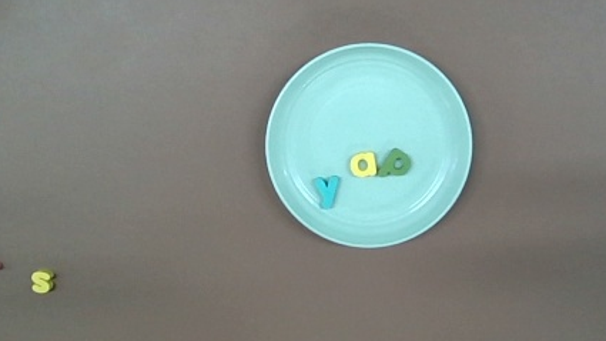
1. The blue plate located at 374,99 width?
19.9 cm
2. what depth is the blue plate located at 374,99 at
54.3 cm
